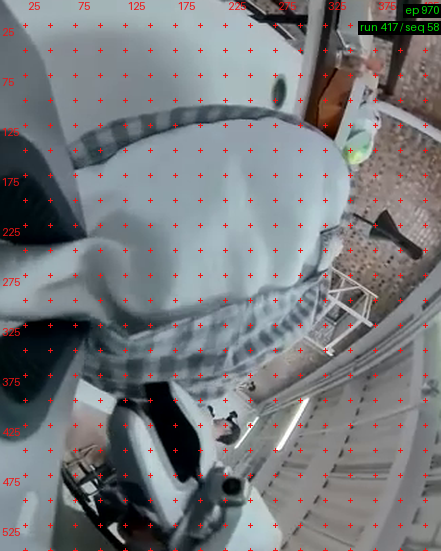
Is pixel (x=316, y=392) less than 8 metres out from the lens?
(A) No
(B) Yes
B
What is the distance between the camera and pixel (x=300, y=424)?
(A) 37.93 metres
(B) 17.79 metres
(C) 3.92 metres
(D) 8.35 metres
C
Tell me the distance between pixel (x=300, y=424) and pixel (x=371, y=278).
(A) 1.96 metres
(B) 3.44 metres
B
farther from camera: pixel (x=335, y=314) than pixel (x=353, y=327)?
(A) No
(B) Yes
B
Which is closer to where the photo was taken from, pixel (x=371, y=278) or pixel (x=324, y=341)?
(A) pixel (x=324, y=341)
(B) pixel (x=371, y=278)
B
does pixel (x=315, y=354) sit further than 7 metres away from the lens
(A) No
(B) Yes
A
